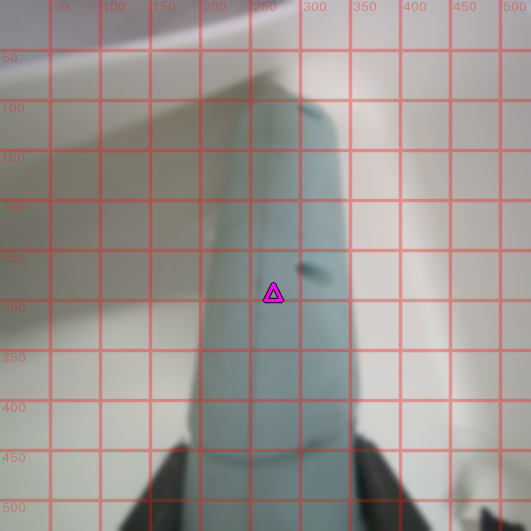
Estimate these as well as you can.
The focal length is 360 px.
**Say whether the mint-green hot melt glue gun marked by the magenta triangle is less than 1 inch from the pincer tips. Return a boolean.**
false

